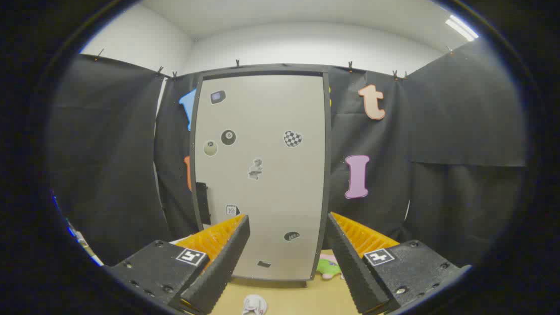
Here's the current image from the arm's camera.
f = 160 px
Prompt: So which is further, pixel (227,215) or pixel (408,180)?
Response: pixel (408,180)

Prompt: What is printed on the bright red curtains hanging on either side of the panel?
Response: The hanging cloth is black rather than red, and it has letter shapes on it.

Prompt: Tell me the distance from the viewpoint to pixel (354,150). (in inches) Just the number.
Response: 39.7

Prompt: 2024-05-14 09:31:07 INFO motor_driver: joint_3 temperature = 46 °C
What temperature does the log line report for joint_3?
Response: 46 °C

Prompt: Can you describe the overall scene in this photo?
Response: A gripper with two dark and orange-yellow jaws points toward a tall, pale panel dotted with stickers. Black cloth hangs around the panel, with colourful letter shapes attached to it. Above the cloth are white walls and a ceiling with a light.

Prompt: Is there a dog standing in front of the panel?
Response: No, there isn't.

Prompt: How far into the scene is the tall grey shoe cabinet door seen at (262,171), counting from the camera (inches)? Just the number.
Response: 16.4

